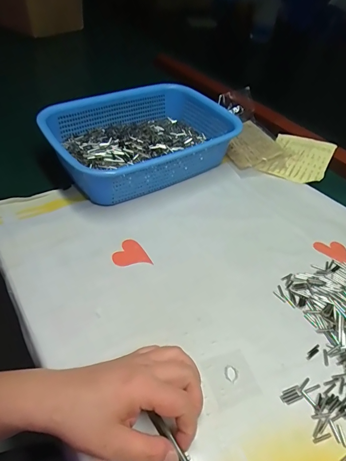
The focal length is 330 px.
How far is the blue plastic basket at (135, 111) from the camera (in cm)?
53.7
